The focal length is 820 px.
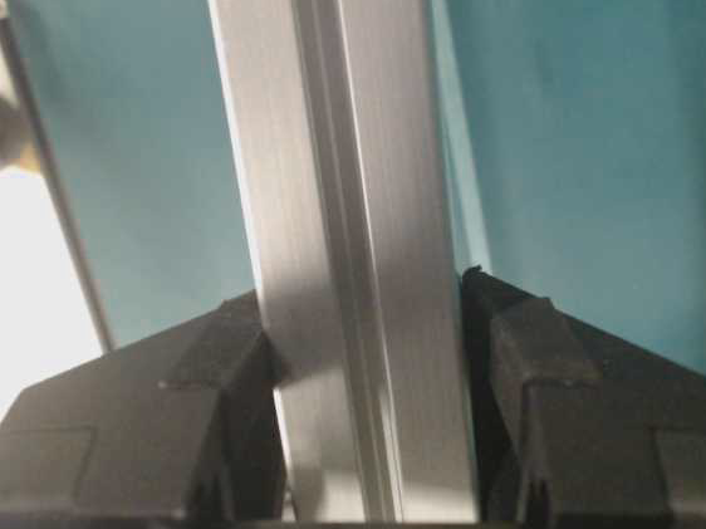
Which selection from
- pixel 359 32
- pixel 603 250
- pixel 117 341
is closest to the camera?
pixel 359 32

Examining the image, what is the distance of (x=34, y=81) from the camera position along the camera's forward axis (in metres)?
0.54

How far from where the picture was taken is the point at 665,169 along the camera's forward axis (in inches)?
16.30

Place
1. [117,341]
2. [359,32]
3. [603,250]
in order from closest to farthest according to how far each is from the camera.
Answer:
[359,32] → [603,250] → [117,341]

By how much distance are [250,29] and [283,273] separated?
35 millimetres

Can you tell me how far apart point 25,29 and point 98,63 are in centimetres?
5.2

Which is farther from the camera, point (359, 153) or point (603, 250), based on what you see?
point (603, 250)

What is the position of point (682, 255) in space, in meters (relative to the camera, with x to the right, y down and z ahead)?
(0.173, -0.005, 0.427)

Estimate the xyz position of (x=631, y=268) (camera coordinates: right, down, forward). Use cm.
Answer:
(14.8, 0.2, 43.3)

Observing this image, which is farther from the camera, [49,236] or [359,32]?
[49,236]

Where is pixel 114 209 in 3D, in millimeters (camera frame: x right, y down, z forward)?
(-163, -38, 562)

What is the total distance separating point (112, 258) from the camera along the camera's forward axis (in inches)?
22.53

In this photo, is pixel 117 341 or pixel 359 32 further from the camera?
pixel 117 341

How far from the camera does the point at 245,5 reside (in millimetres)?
111

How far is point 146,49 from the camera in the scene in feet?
1.73

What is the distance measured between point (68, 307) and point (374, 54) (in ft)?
1.70

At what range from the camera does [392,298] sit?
4.75 inches

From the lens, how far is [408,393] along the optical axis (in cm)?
12.4

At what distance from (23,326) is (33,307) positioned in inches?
0.69

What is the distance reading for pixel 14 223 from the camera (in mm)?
571

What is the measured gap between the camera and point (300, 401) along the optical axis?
12.5cm

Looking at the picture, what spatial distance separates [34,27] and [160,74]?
3.45 inches

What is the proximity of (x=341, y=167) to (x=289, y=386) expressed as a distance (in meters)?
0.03
